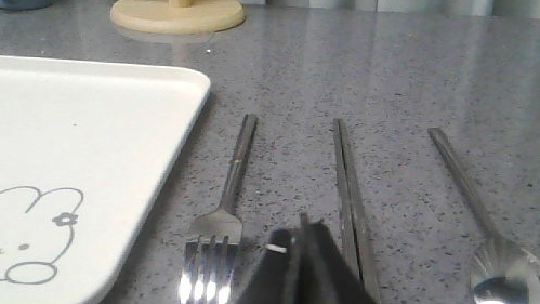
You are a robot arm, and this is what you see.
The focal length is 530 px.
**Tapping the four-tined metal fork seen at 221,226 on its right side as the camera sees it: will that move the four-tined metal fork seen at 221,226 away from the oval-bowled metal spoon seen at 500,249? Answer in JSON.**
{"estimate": "yes"}

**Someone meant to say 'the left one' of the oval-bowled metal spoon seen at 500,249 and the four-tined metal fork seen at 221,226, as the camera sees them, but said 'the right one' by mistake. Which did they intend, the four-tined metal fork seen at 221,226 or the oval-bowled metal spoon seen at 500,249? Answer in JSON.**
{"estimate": "the four-tined metal fork"}

